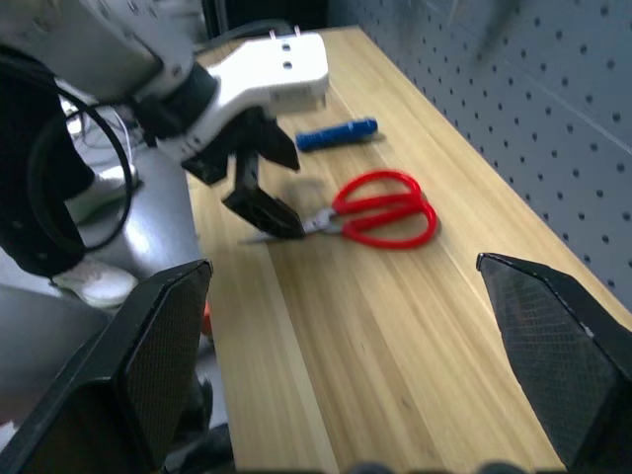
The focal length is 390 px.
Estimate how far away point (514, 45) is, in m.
0.315
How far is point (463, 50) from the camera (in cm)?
37.6
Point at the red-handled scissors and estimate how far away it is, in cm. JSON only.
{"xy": [402, 204], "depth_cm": 34.4}
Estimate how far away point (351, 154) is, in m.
0.395
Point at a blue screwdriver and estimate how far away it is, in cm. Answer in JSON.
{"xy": [354, 130], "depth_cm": 39.6}
